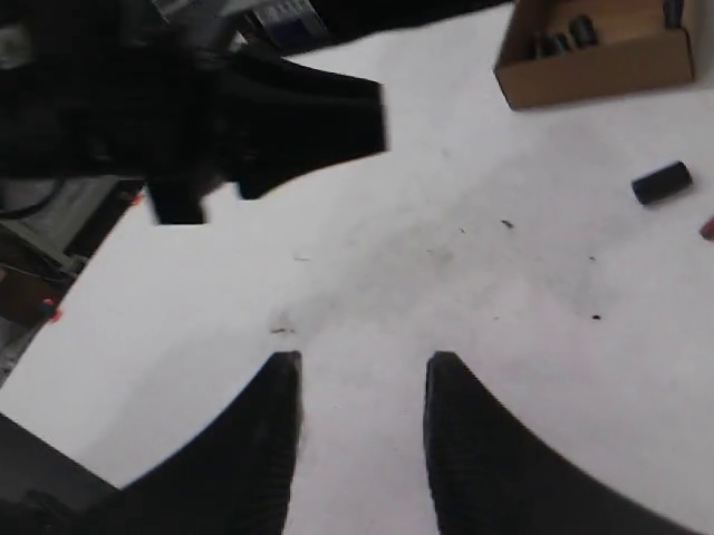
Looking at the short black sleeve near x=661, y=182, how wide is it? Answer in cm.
2.0 centimetres
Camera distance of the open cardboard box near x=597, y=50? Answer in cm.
45.0 centimetres
